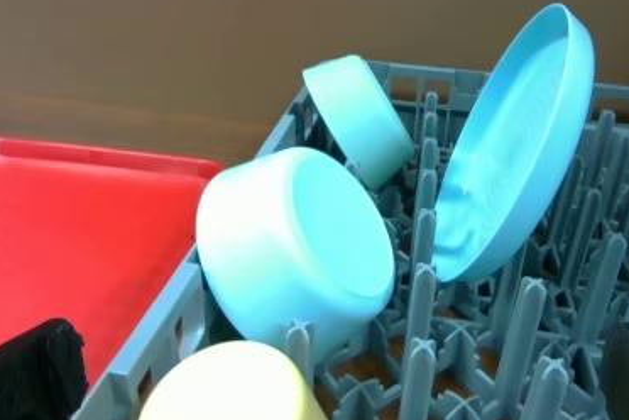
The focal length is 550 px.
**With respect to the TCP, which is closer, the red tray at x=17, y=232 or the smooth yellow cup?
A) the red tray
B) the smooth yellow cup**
B

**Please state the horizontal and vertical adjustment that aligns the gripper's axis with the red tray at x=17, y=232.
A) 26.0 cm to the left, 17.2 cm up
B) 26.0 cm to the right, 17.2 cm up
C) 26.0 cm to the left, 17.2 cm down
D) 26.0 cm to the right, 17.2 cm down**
C

